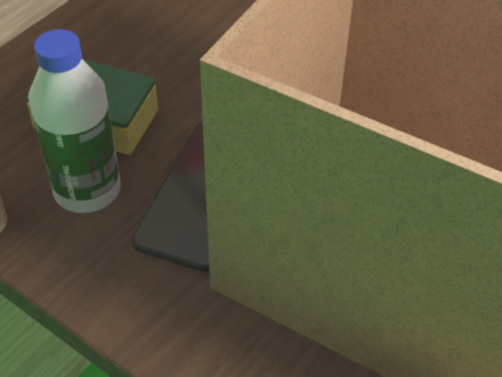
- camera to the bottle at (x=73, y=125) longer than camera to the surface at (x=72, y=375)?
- nope
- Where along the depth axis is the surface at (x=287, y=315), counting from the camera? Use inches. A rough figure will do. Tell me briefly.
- Looks like 23 inches.
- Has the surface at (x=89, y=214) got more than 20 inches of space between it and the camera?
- yep
